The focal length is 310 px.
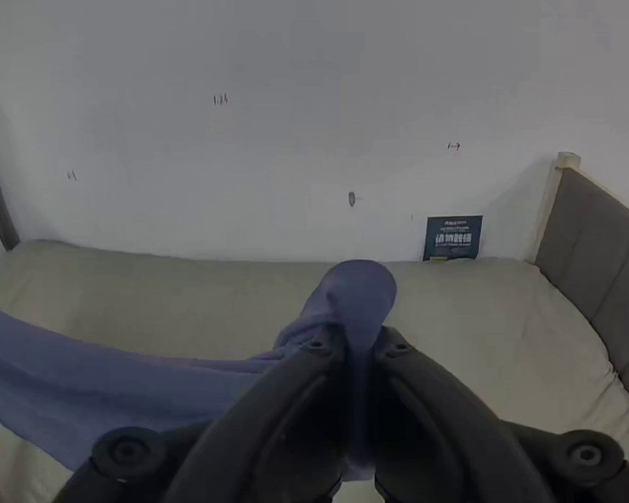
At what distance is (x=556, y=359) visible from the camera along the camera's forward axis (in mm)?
499

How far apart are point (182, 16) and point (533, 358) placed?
1129mm

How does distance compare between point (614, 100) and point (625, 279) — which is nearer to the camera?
point (625, 279)

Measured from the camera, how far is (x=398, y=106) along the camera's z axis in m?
0.674

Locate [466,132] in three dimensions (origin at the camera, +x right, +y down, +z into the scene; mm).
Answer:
(386, -298, 689)

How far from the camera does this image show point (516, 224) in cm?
82.1

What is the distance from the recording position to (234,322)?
71.7 centimetres

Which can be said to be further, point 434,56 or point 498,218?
point 498,218

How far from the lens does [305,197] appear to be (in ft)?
2.742

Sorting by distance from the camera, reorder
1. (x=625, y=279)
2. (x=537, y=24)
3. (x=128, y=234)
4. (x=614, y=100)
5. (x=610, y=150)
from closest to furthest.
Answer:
(x=625, y=279) → (x=537, y=24) → (x=614, y=100) → (x=610, y=150) → (x=128, y=234)

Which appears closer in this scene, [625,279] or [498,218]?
[625,279]

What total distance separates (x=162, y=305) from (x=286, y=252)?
39.1cm

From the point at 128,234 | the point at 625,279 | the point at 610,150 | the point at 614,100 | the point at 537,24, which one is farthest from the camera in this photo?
the point at 128,234

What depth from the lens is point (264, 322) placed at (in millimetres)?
714

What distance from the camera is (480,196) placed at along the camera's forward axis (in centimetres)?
78.5

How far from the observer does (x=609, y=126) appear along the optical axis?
23.72 inches

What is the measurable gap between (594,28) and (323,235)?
3.336 feet

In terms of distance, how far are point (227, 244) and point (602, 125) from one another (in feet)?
4.035

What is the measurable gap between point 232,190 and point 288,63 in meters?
0.371

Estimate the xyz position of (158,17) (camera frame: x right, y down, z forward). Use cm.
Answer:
(-43.3, -56.1, 58.6)

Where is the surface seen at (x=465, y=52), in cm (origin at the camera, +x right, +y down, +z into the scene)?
(35.4, -46.8, 57.5)

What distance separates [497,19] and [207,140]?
81.3 centimetres

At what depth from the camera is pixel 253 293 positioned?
80.2cm
